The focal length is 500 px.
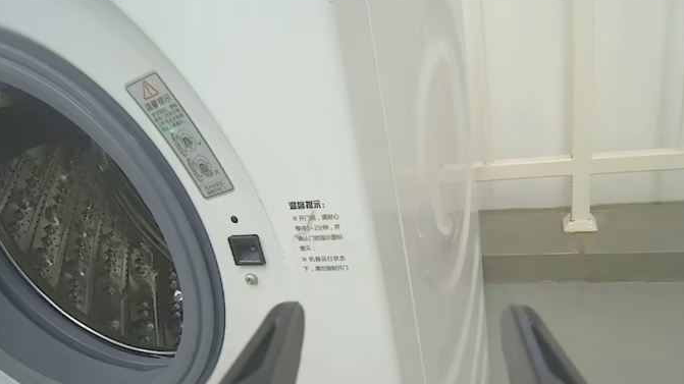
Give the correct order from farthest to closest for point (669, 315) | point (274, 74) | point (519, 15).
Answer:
point (519, 15)
point (669, 315)
point (274, 74)

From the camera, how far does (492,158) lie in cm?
122.2

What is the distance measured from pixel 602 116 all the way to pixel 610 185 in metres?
0.19

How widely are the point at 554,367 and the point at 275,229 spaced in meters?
0.24

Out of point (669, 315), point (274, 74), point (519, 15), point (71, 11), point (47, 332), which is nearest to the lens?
point (274, 74)

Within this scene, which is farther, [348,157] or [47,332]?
[47,332]

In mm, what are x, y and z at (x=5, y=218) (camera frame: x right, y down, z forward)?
(-362, 31, 568)

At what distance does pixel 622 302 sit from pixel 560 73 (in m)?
0.52

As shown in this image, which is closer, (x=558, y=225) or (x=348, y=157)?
(x=348, y=157)

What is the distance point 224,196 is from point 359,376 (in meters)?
0.15

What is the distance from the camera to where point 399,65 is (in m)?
0.35

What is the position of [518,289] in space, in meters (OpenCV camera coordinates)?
(0.407, 0.223, 1.102)

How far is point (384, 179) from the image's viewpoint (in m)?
0.31

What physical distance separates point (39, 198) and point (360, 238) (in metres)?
0.46

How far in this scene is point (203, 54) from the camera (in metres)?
0.29

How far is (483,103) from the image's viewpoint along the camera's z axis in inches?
45.86

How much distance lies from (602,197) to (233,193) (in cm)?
113.6

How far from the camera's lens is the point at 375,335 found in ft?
1.02

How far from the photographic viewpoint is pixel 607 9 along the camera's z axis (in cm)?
105.0

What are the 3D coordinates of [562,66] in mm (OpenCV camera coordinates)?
(484, -274, 1110)

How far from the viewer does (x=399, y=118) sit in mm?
341

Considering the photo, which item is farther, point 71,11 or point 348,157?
point 71,11

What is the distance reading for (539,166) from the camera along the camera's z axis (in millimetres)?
1170
